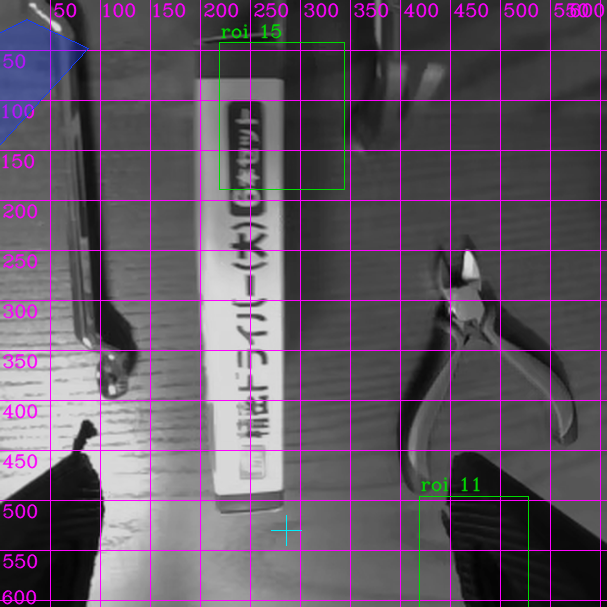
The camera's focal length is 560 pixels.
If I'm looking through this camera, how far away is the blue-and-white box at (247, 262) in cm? 14.7
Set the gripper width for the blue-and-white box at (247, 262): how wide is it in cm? 2.2
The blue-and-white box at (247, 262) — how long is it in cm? 13.1
